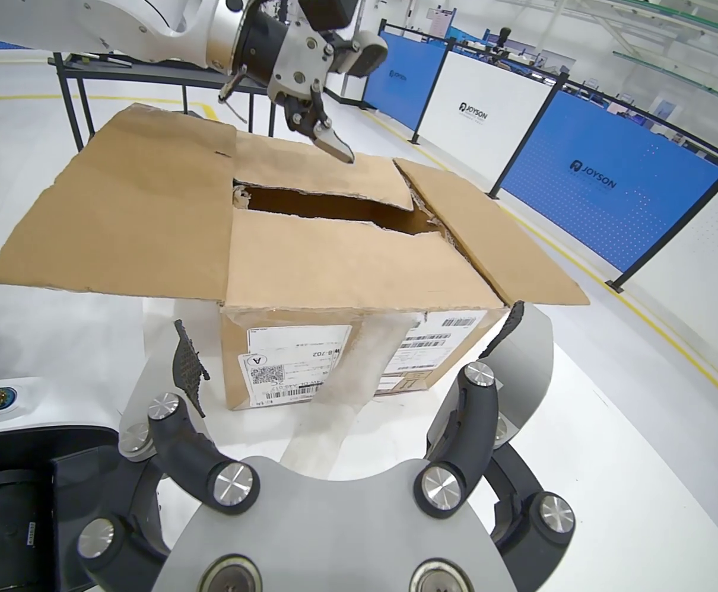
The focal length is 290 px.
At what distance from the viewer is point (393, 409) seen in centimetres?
34.2

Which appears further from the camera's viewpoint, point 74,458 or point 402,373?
point 74,458

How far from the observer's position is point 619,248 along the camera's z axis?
7.448 feet

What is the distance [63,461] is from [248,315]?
0.677m

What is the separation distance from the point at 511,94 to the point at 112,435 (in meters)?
3.710

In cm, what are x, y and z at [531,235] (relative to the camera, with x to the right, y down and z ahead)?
(152.8, -53.5, 254.7)

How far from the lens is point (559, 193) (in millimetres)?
2551

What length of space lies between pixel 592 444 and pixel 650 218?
8.763 ft

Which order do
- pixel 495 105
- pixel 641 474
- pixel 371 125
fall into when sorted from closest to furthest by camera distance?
pixel 641 474 < pixel 495 105 < pixel 371 125

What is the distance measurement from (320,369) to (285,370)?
1.32 inches

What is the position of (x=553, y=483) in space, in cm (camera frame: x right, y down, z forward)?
(22.6, 22.0, 32.4)

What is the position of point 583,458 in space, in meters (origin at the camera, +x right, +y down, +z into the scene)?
(0.289, 0.211, 0.357)

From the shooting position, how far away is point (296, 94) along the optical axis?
275 millimetres

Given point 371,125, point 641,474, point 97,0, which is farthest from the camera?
point 371,125

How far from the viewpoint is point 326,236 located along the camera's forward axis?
252mm

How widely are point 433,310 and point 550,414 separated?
302 millimetres

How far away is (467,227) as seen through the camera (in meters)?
0.327

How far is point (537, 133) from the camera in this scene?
2.590 m

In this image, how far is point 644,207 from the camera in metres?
2.079

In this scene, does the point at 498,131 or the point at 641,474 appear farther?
the point at 498,131

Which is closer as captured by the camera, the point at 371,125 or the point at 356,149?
the point at 356,149

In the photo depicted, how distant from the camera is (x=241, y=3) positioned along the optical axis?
0.739ft

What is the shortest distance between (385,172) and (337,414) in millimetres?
314
